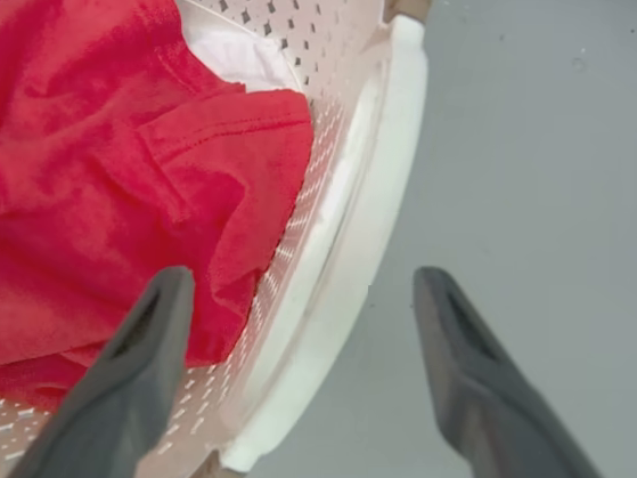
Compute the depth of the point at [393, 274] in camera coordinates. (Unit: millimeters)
295 millimetres
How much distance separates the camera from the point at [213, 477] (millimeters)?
134 millimetres
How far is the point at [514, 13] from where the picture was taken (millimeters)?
302 millimetres
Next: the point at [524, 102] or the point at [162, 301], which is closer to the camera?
The point at [162, 301]
